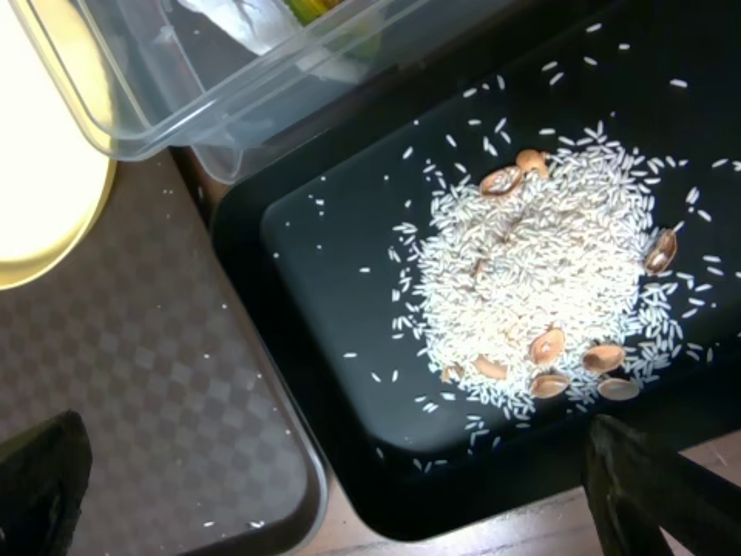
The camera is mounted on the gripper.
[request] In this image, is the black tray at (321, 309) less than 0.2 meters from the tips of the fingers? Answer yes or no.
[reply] Yes
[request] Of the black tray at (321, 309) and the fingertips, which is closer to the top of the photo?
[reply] The black tray at (321, 309)
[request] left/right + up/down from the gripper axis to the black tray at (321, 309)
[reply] Left: 0.005 meters / down: 0.056 meters
